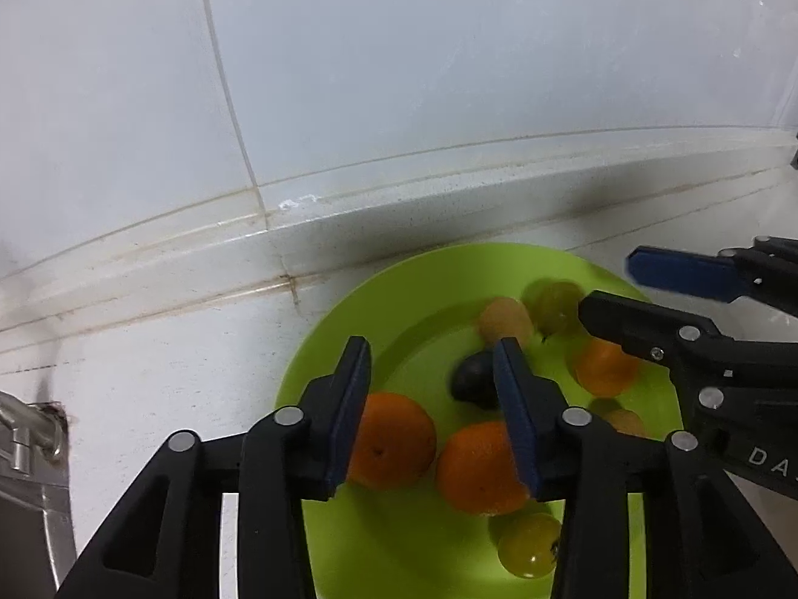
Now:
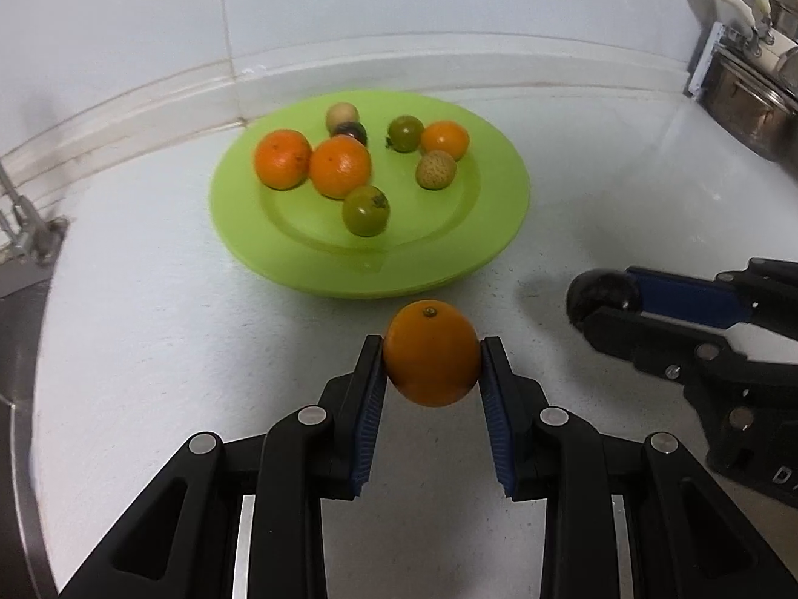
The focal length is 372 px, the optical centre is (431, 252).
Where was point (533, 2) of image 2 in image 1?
[691, 84]
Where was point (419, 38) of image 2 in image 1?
[555, 142]
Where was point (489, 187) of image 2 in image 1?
hidden
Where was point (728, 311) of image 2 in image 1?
on the gripper
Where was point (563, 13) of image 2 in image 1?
[716, 95]
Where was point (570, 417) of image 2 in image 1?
on the gripper
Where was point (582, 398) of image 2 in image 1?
out of view
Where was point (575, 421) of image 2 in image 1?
on the gripper
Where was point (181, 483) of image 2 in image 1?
on the gripper
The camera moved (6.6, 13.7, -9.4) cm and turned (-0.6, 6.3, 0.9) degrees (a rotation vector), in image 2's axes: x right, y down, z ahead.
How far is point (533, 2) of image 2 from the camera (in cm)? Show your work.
Same point in image 1: (691, 84)
Lens distortion: too large to triangulate
Depth by eye ≈ 33.1 cm
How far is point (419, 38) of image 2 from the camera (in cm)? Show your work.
Same point in image 1: (555, 142)
Lens distortion: too large to triangulate
Depth by eye ≈ 32.4 cm
